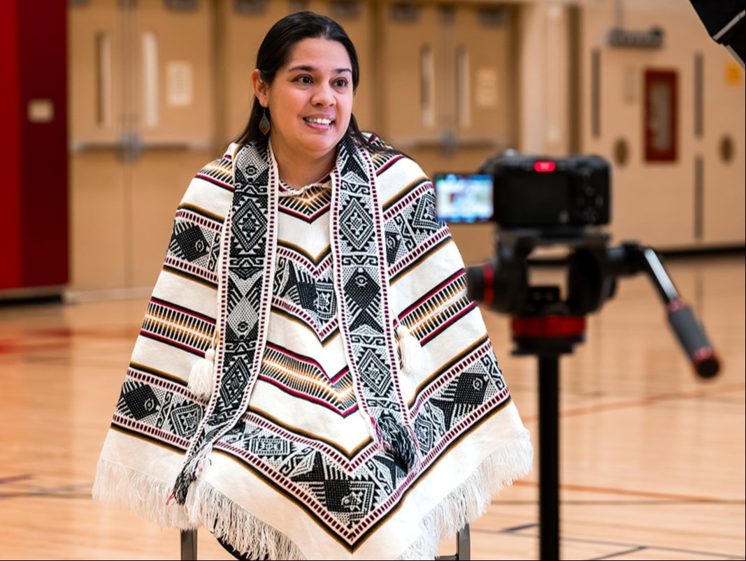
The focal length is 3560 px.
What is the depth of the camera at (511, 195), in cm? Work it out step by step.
Edges: (435, 186), (611, 194)
True span ≈ 23.3 cm
Apparent span = √((611 − 435)² + (194 − 186)²) = 176 px
Depth = focal length × true span / apparent span = 3560 × 23.3 / 176 = 471.3 cm
